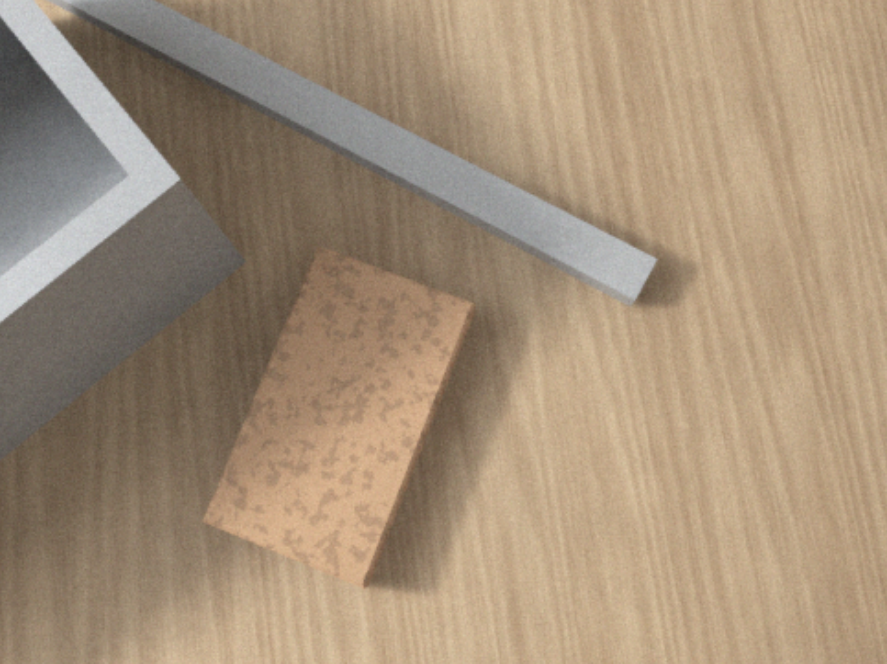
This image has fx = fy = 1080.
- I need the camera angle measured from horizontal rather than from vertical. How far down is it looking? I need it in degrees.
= 79
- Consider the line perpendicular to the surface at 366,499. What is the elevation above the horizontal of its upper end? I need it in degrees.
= 90
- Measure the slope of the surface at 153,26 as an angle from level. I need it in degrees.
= 0
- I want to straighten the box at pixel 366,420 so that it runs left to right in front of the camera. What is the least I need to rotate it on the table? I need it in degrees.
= 69
